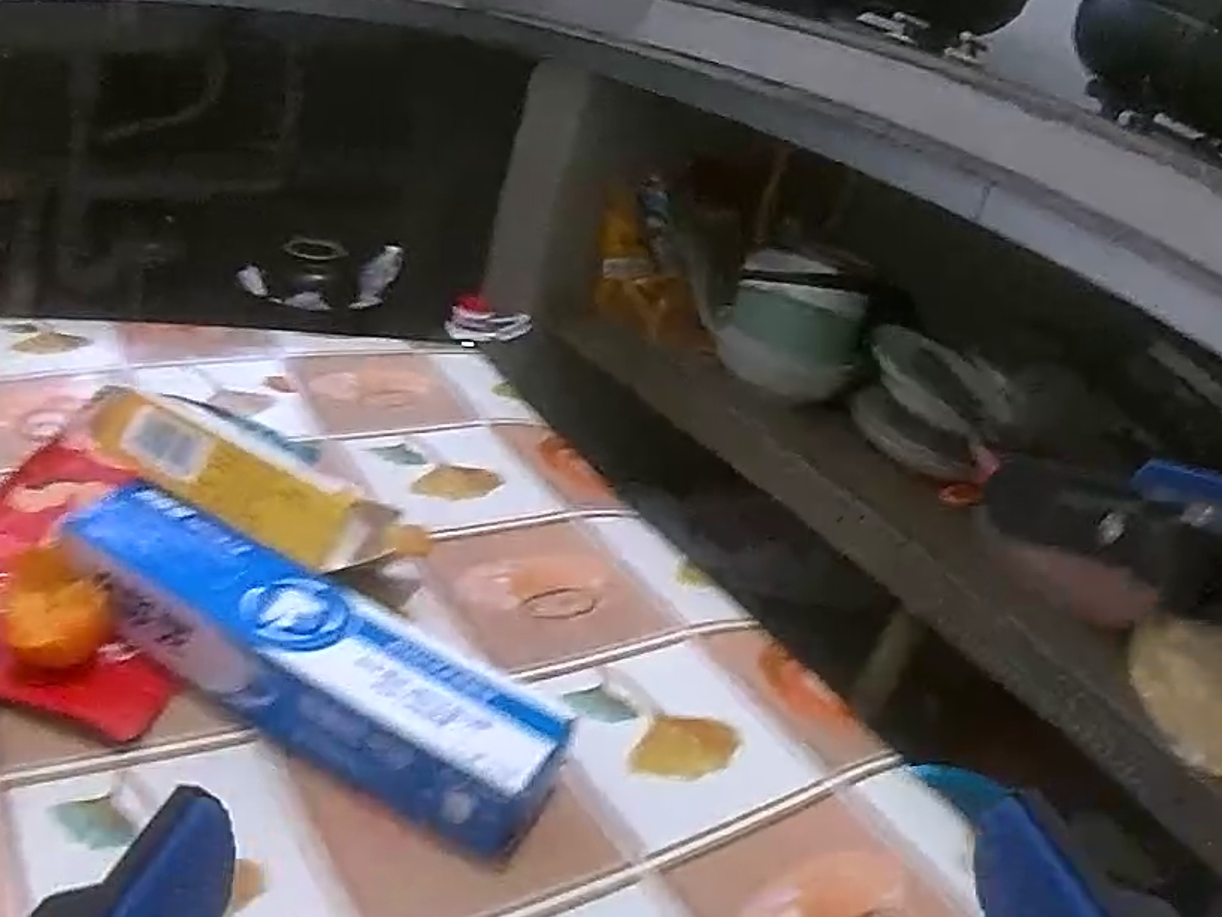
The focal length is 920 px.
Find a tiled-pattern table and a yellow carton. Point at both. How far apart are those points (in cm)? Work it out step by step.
Tiled-pattern table: pixel (743, 860), depth ≈ 30.0 cm
Yellow carton: pixel (248, 477), depth ≈ 32.6 cm
Gap across the image ≈ 22.4 cm
Depth gap = 32.6 - 30.0 = 2.6 cm
Distance = √(gap across the image² + depth gap²) = √(22.4² + 2.6²) = 22.6 cm
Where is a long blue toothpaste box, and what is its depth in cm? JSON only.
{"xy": [326, 666], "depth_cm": 28.1}
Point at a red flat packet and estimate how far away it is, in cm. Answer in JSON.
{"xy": [106, 693], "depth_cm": 28.2}
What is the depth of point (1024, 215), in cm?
61.8
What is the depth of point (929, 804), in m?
0.35
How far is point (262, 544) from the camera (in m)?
0.32
